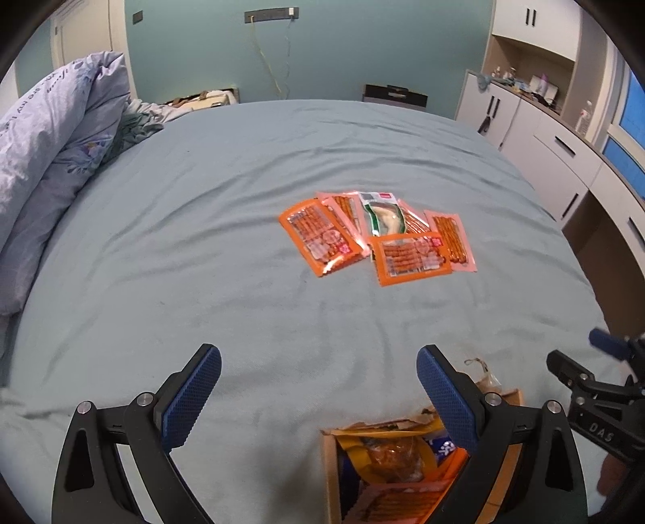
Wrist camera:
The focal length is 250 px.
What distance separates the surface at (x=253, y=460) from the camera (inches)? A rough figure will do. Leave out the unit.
7
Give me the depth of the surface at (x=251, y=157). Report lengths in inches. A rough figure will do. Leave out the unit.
17
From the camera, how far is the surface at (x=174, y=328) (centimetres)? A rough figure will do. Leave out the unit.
24
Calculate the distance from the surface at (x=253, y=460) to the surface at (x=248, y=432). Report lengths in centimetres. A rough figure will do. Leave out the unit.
3
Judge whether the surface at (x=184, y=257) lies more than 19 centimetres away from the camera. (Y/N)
Y
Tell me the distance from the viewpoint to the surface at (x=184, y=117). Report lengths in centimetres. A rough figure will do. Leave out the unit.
65
